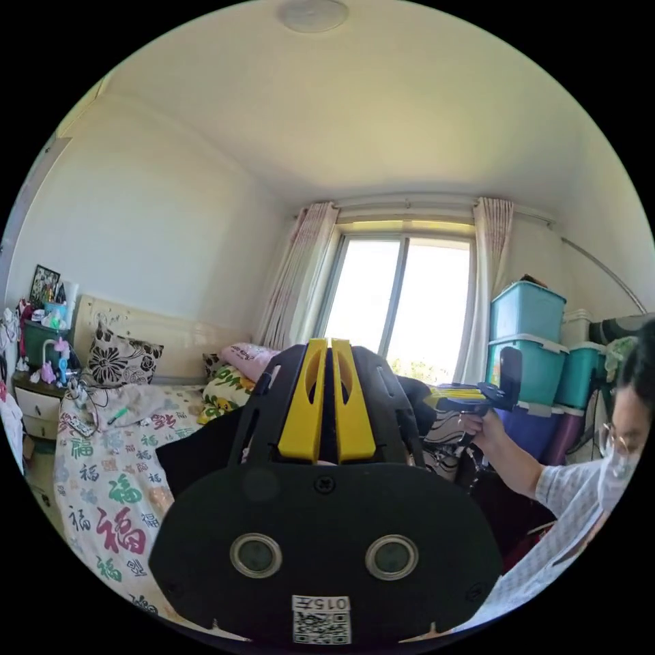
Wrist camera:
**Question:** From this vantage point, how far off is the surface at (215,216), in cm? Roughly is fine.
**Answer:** 211 cm

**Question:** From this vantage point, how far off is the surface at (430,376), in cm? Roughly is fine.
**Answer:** 203 cm

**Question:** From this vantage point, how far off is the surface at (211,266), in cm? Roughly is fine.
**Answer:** 229 cm

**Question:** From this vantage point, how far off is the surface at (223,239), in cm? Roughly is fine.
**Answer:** 231 cm

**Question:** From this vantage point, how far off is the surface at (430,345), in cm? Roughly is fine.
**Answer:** 211 cm

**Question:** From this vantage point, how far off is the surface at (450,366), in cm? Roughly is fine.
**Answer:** 193 cm

